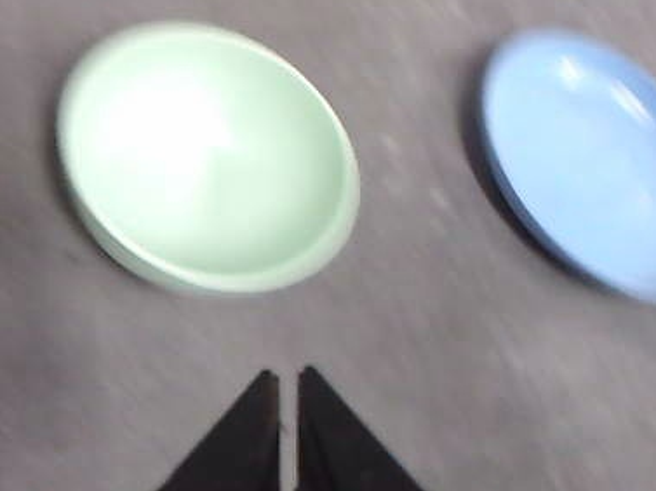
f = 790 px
Operator: With the camera turning leftward, would whatever is at the centre of the current view leave the shot earlier or later than the blue plate at [608, 171]?
Robot: later
Operator: Looking at this photo directly, which side of the picture is the blue plate at [608, 171] on, right or left?
Robot: right
